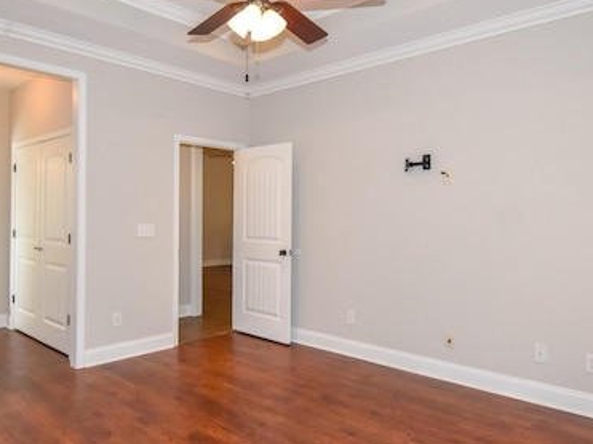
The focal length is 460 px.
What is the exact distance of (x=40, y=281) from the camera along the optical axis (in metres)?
4.62

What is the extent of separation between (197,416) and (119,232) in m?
1.95

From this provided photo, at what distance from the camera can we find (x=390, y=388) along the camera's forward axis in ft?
11.7

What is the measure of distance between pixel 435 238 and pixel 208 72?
279 centimetres

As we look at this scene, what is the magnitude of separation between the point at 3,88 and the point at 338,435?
17.3 feet

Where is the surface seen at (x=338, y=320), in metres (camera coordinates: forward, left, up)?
(4.51, -0.40, -0.97)

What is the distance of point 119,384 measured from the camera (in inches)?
139

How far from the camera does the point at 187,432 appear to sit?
2759mm

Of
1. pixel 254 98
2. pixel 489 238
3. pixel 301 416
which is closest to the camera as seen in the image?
pixel 301 416

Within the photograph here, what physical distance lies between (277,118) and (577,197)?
3008 mm

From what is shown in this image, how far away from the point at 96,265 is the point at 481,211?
10.8 feet

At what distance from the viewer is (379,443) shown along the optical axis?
2698 millimetres

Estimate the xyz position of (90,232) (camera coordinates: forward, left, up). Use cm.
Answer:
(396, 183, -9)

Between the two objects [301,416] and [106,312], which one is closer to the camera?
[301,416]

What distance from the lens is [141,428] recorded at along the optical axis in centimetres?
279

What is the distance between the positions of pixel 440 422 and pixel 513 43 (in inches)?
108

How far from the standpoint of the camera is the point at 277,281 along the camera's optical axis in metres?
4.79

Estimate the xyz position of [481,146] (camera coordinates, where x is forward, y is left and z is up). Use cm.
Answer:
(365, -143, 59)

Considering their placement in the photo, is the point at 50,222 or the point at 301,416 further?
the point at 50,222

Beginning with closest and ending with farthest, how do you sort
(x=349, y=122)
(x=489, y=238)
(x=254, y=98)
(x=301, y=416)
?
(x=301, y=416), (x=489, y=238), (x=349, y=122), (x=254, y=98)

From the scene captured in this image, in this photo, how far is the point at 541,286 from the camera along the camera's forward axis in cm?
336

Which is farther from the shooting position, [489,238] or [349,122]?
[349,122]

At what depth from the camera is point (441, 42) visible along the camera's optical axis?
3.82 meters
